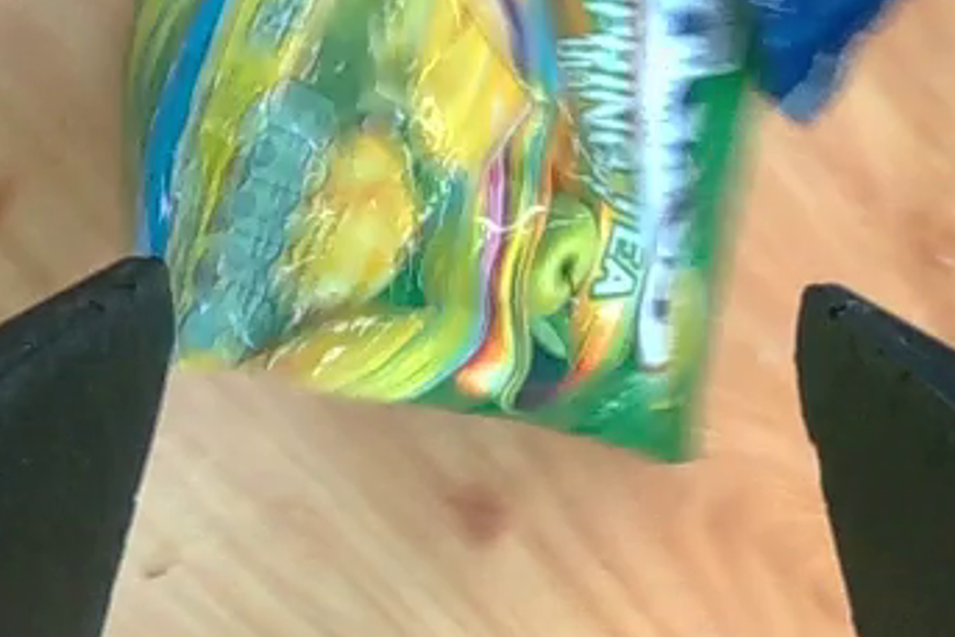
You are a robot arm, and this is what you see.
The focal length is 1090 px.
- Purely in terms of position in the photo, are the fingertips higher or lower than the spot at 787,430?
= higher
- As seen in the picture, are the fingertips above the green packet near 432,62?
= no
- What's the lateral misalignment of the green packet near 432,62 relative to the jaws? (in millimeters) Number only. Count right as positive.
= -9
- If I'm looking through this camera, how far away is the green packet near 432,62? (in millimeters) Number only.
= 185
